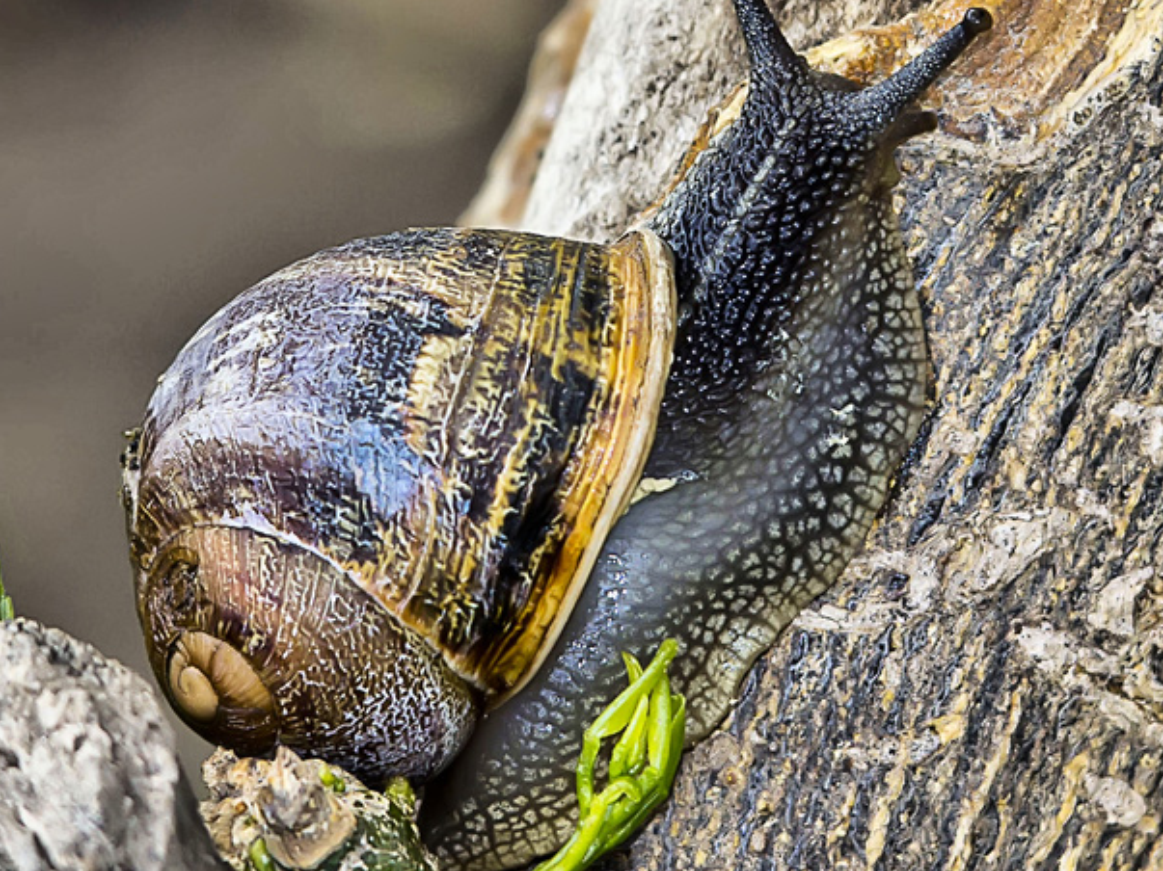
In this photo, does the brown striped shell at x=392, y=484 lie less than 7cm from the point the shot was taken from?
Answer: no
Camera-to-point at x=938, y=411 range, in centimetres?
Answer: 8.5cm
From the camera, how far is the point at x=1136, y=407, in centimetres?
Answer: 8.2cm
Calculate the distance from the point at x=1136, y=407 to the brown striped shell at x=392, y=484. Answer in centimetres.
Answer: 3.5cm
camera to the point at x=895, y=440 distance pls
Answer in centimetres.
Answer: 8.5cm
